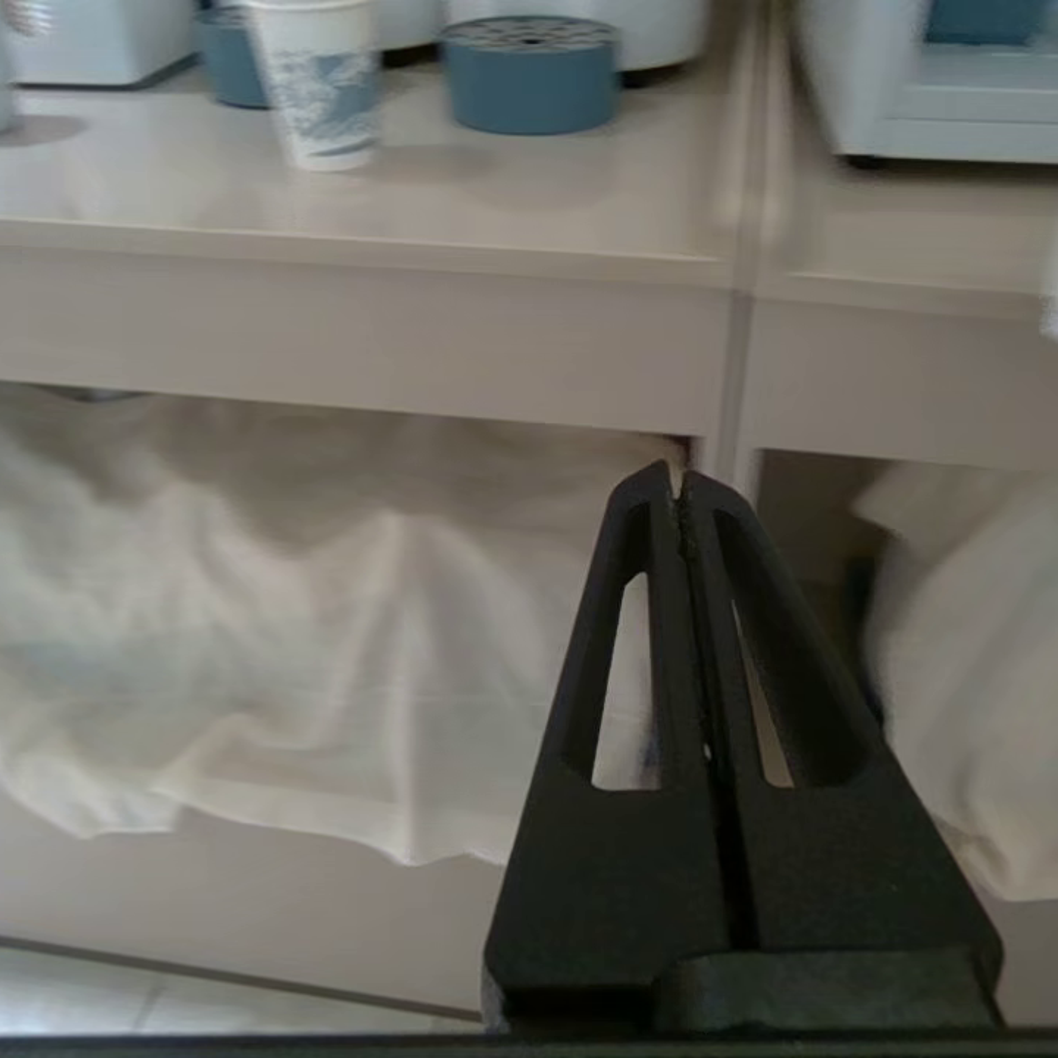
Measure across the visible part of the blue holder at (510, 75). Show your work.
True size ≈ 11.2 cm
Endpoints: (447, 75), (617, 75)
Apparent size = 617 - 447 = 170 px
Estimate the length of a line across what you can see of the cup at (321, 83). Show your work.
True size ≈ 6.2 cm
Endpoints: (267, 87), (378, 80)
Apparent size = sqrt((378 - 267)^2 + (87 - 80)^2) = 111 px
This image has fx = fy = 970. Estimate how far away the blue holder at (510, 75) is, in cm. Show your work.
Distance = focal length * true size / apparent size = 970 * 11.2 / 170 = 63.9 cm
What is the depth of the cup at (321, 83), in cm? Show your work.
Distance = focal length * true size / apparent size = 970 * 6.2 / 111 = 54.2 cm
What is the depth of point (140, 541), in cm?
81.1
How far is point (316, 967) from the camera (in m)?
1.02
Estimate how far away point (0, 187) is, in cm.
55.4
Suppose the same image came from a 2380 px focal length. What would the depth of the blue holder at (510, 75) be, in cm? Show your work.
Distance = focal length * true size / apparent size = 2380 * 11.2 / 170 = 156.8 cm
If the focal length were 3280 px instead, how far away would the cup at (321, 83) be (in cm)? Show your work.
Distance = focal length * true size / apparent size = 3280 * 6.2 / 111 = 183.2 cm
